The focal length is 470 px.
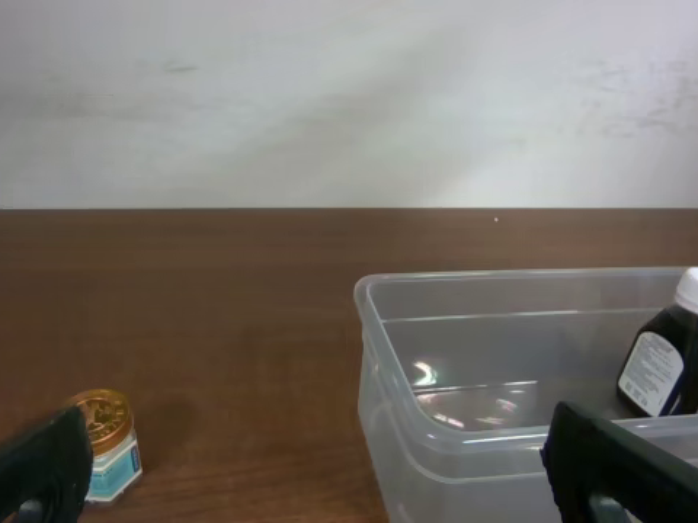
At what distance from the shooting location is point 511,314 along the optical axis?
1.080 ft

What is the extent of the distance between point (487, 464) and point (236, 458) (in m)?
0.158

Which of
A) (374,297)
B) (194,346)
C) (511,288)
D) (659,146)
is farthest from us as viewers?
(659,146)

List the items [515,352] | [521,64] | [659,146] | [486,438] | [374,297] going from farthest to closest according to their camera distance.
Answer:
[659,146] > [521,64] > [515,352] > [374,297] > [486,438]

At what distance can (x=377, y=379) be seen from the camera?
0.794 feet

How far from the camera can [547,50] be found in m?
0.616

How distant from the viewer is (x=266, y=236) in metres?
0.553

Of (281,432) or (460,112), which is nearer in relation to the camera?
(281,432)

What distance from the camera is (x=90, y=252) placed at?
481 millimetres

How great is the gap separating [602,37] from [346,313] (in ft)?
1.677

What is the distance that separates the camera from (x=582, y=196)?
736 mm

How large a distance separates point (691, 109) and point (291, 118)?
0.588 metres

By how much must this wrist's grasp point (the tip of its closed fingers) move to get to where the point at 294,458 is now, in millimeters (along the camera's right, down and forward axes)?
(-28, 89, 196)

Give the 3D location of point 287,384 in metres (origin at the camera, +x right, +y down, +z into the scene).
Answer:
(-0.046, 0.091, 0.346)

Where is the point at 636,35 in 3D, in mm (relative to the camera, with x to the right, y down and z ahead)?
(376, -297, 636)

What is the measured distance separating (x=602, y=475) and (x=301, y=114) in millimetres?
552

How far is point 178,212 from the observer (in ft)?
1.917

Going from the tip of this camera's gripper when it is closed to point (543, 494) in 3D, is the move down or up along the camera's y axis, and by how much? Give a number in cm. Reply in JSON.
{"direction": "down", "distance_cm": 7.4}

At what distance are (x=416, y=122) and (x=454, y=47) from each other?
0.099 metres

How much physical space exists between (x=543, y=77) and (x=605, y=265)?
0.257 metres

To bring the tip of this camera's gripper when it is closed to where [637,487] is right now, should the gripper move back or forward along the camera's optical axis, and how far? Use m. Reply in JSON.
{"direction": "back", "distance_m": 0.024}

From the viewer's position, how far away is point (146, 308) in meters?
0.407

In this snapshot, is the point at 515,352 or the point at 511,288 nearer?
the point at 511,288

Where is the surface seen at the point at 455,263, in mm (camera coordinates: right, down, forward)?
(120, 3, 542)

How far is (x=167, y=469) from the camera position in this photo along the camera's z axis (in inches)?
10.73

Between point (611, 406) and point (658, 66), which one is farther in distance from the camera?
point (658, 66)

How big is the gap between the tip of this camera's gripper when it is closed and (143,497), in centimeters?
21.8
